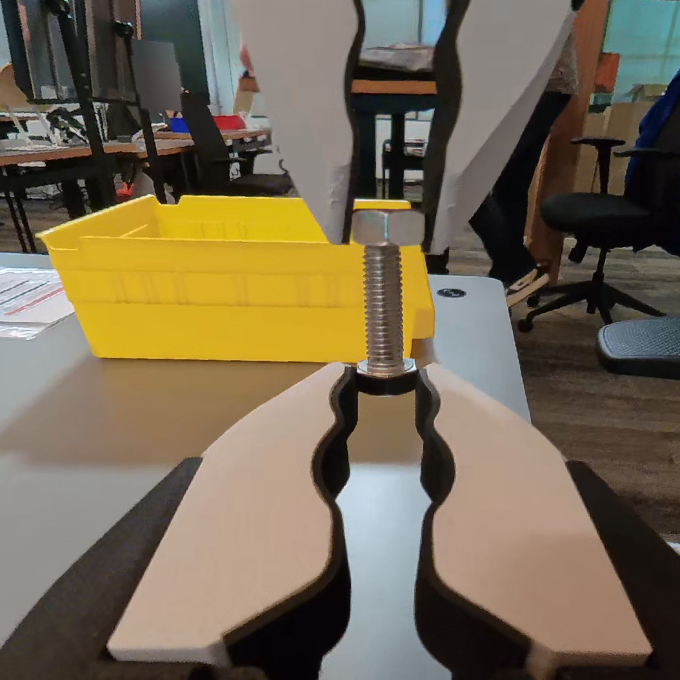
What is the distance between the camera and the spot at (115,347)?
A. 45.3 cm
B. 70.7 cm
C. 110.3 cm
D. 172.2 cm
A.
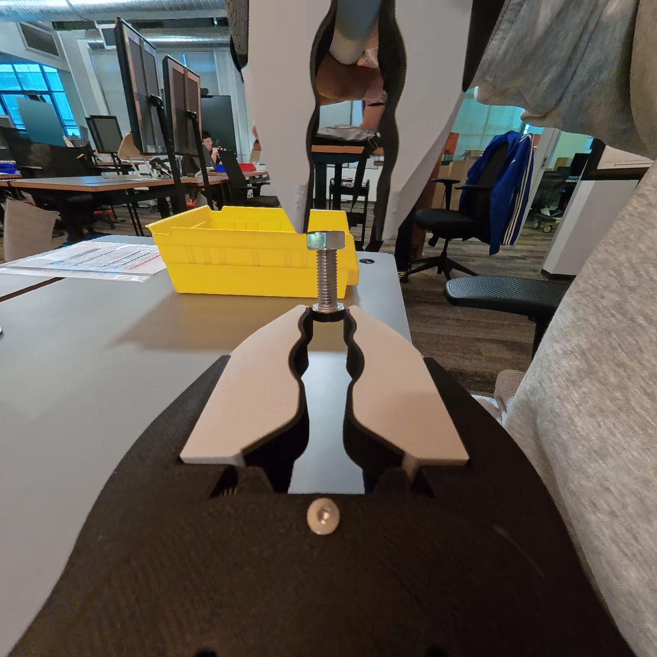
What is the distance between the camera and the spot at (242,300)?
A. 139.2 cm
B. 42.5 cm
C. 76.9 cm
B.
